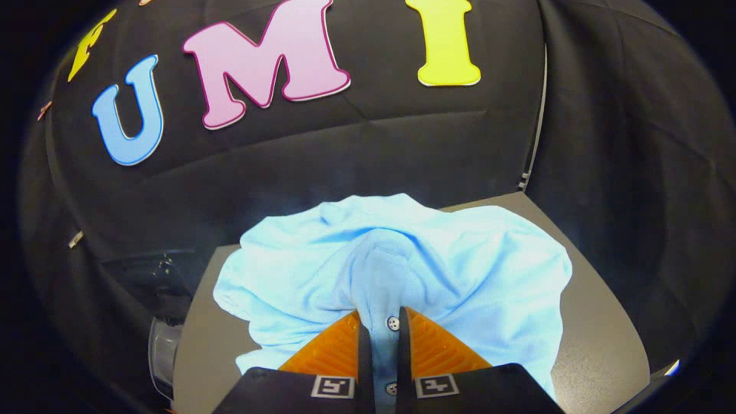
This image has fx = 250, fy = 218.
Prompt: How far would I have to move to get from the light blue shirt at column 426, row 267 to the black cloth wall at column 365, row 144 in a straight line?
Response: 47.7 cm

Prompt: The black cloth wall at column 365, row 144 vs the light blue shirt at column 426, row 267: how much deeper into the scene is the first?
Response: 42.0 cm

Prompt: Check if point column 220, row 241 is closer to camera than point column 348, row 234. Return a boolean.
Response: False

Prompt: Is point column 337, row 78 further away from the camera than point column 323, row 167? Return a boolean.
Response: False

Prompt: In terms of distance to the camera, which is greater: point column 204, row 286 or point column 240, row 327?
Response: Point column 204, row 286

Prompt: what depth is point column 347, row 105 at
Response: 53.0 cm

